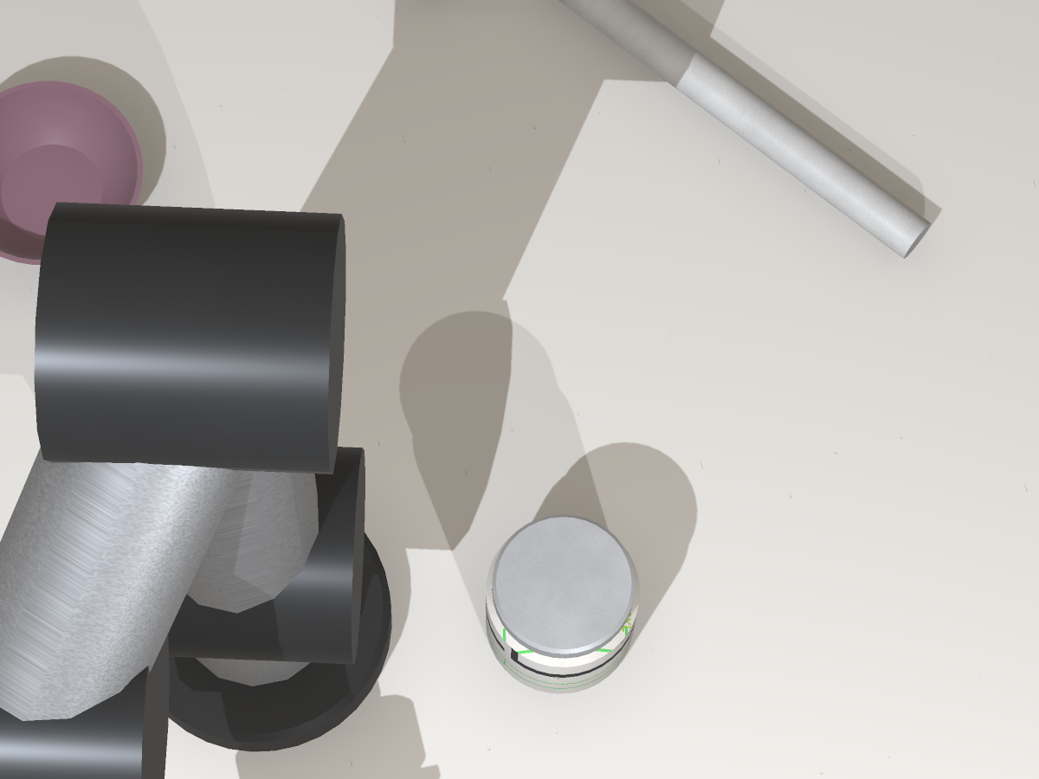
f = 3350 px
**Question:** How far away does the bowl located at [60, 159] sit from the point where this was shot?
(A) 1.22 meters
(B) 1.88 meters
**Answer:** (B)

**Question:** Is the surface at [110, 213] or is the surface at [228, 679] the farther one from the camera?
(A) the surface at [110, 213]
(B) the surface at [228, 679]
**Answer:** (B)

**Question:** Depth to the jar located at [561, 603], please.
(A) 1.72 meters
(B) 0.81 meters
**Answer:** (A)

